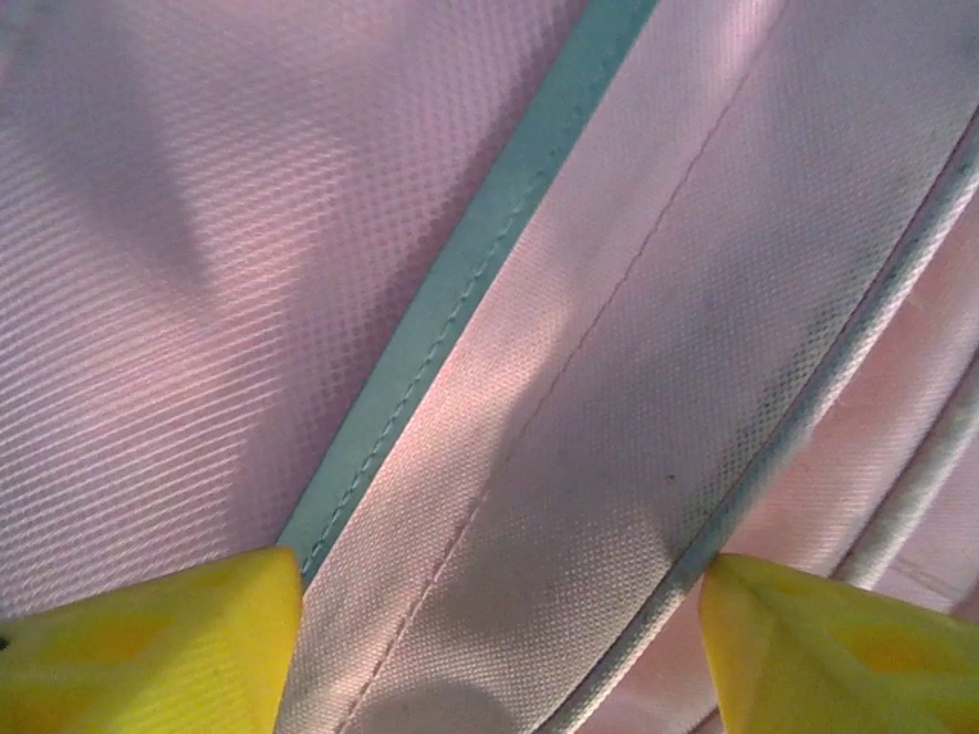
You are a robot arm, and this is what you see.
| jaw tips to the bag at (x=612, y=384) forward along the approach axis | 1.5 cm. |
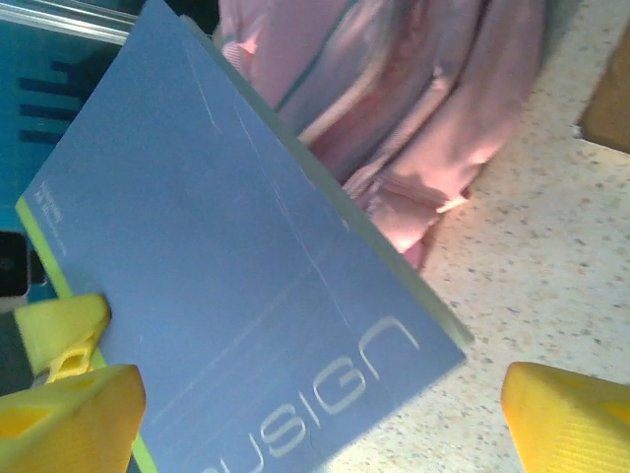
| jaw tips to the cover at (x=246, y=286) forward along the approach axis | 6.0 cm. |
